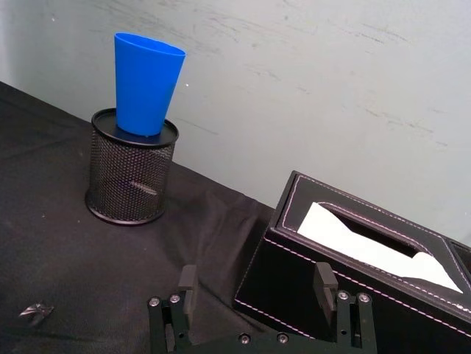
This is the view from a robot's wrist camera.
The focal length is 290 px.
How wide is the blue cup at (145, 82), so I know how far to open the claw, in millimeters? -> Best guess: 50 millimeters.
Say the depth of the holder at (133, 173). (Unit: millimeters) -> The depth is 271 millimeters.
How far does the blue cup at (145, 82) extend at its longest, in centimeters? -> Roughly 9.3 centimeters.
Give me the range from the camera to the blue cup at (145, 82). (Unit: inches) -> It's 9.7 inches away.
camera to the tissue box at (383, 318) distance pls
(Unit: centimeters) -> Around 21.0 centimeters.
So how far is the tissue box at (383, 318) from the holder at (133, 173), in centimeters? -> It comes to 23.8 centimeters.
